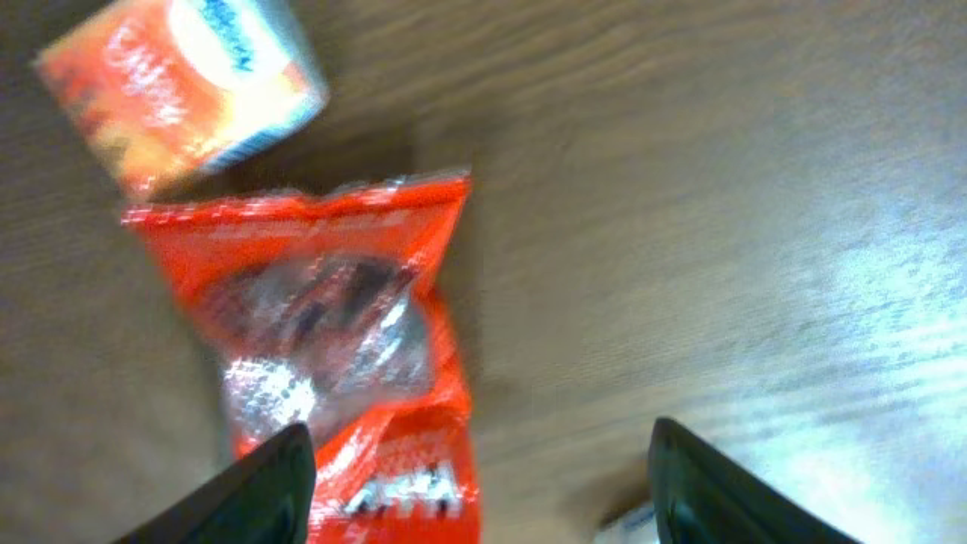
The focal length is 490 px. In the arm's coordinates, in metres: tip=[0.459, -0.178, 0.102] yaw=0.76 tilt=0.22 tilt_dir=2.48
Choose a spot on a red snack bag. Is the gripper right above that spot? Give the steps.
Red snack bag: at (299, 272)
Where the gripper would land: (491, 293)
Gap right in the picture ≈ -0.063 m
Gap up in the picture ≈ 0.017 m
Picture right, in the arm's axes = (cos(yaw), sin(yaw)) = (cos(0.76), sin(0.76)) = (0.725, 0.689)
Picture up, in the arm's axes = (-sin(yaw), cos(yaw)) = (-0.689, 0.725)
Move = gap right * picture right + gap up * picture up = -0.063 * (0.725, 0.689) + 0.017 * (-0.689, 0.725) = (-0.057, -0.031) m
New position = tip + move = (0.459, -0.178) + (-0.057, -0.031) = (0.402, -0.209) m
Length of the move = sqrt((-0.057)^2 + (-0.031)^2) = 0.065 m
Lined up (within 0.02 m)? 0.065 >= 0.02, so no
